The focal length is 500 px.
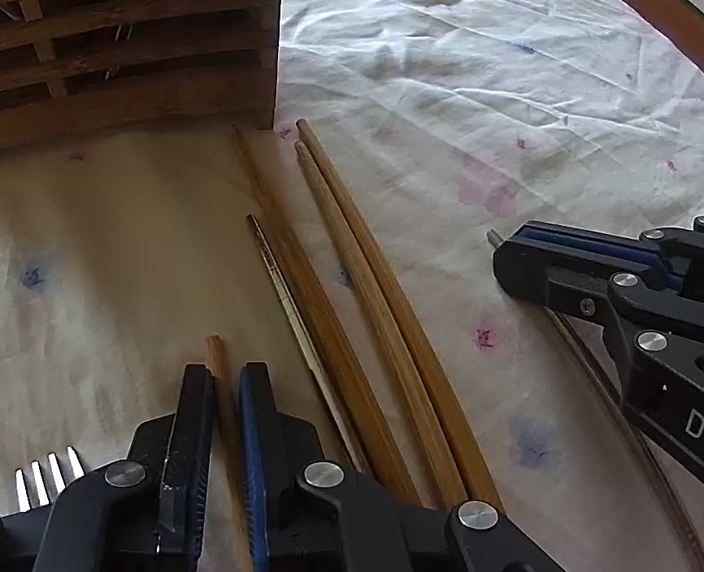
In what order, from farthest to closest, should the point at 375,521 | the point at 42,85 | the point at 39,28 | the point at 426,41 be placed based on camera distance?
1. the point at 426,41
2. the point at 42,85
3. the point at 39,28
4. the point at 375,521

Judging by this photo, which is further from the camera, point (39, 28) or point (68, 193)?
point (68, 193)

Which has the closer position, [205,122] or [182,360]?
[182,360]

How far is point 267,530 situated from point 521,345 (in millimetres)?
101

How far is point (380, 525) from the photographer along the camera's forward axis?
0.239ft

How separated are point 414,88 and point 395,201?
0.062m

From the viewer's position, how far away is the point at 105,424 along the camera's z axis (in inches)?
4.45

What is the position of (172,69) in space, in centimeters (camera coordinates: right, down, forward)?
(-5.5, -7.0, 14.2)

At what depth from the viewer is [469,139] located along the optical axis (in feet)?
0.614

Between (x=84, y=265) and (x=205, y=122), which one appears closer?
(x=84, y=265)

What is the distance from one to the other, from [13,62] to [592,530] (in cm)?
22.2

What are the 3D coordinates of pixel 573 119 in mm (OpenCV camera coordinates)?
(106, -72, 208)

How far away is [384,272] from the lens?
0.149 metres

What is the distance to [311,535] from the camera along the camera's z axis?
74mm

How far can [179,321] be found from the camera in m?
0.131

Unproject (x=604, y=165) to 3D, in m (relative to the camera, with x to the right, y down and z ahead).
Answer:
(0.114, -0.049, 0.196)

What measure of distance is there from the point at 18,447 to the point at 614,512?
0.170m

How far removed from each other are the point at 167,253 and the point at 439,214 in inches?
3.48

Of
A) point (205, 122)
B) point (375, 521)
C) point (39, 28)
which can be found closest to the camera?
point (375, 521)

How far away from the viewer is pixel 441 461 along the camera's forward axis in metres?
0.124

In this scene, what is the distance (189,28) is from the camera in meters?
0.130

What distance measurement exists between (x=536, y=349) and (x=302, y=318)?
7.3 centimetres

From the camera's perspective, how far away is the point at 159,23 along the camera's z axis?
125 millimetres
